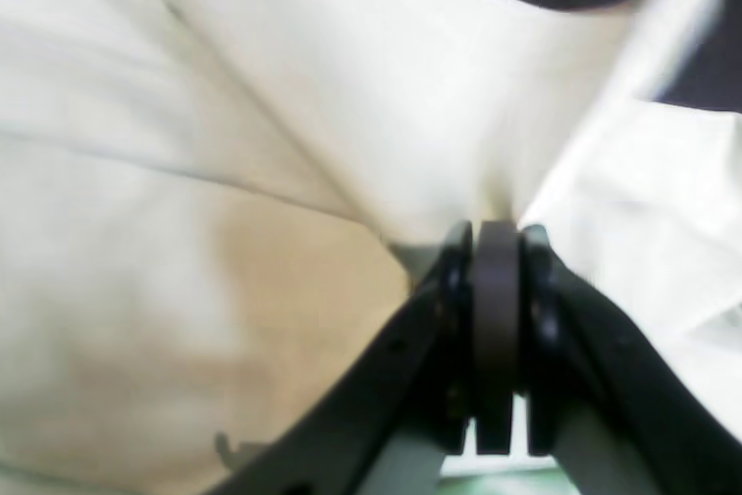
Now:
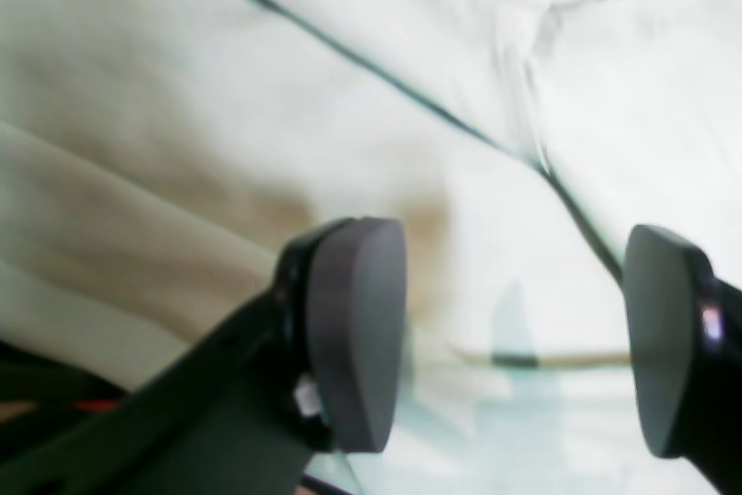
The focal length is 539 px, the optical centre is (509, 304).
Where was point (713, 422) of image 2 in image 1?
on the gripper
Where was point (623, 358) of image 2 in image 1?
hidden
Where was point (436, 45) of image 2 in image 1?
[58, 222]
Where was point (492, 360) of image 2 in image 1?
out of view
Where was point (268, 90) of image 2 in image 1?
out of view
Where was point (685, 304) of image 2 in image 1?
on the gripper
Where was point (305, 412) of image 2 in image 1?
on the gripper
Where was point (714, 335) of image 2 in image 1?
on the gripper
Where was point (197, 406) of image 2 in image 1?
on the gripper
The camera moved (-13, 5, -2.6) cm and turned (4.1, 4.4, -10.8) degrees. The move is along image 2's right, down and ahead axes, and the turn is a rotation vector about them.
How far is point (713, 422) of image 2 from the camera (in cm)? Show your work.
Match in image 1: it moves with the camera, so can't triangulate
Depth ≈ 8.6 cm
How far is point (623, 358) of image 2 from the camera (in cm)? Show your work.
Match in image 1: hidden, so can't triangulate
Depth ≈ 21.7 cm
